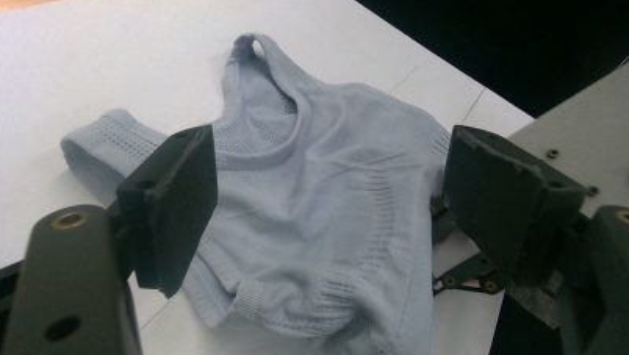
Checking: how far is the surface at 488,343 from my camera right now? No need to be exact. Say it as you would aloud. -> Two hundred sixty-eight millimetres
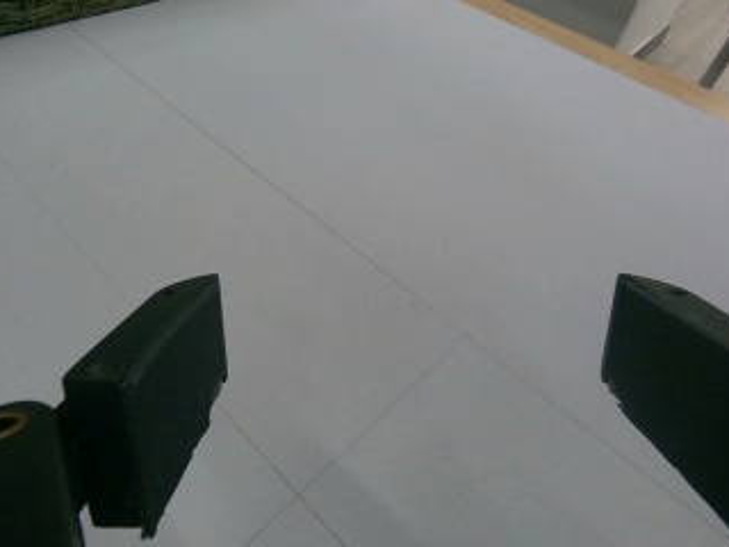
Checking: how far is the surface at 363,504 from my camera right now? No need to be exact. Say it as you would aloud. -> One hundred sixty-three millimetres
